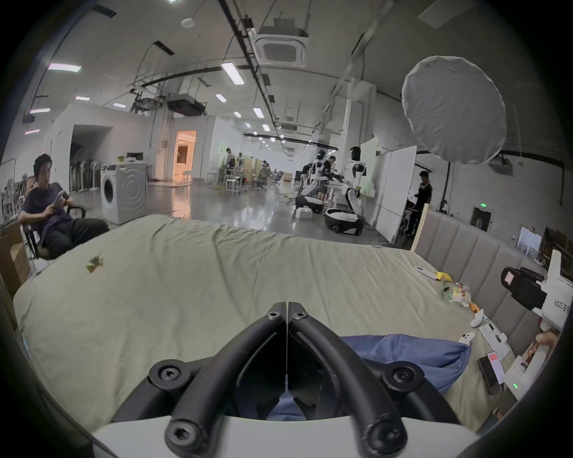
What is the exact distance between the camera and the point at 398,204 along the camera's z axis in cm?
252.4

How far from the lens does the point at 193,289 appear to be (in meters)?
0.435

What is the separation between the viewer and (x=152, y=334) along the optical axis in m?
0.252

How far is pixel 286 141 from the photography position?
6488 mm

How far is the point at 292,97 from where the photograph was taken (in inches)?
225.04

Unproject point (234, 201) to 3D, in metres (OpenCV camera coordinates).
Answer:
(-1.332, -0.736, 4.158)

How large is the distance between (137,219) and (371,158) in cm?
431.3

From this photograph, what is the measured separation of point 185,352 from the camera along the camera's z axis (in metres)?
0.247

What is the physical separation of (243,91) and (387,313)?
7688 mm

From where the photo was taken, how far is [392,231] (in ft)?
8.572

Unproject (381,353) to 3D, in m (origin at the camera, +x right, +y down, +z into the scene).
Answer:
(0.238, 0.310, 0.308)

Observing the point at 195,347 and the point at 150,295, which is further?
the point at 150,295

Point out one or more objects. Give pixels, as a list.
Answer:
- seated person (49,204)

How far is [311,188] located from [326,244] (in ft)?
10.623

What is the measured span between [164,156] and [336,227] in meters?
7.107

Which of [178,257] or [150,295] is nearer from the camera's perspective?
[150,295]

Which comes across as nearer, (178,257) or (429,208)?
(178,257)

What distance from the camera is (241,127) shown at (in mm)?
6554
